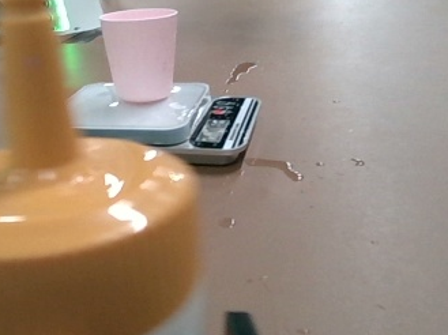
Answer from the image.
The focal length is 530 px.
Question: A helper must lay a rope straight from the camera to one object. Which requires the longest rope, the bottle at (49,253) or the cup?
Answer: The cup

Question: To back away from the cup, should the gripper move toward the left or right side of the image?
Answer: Right

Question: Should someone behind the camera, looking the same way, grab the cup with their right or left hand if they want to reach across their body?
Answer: Right

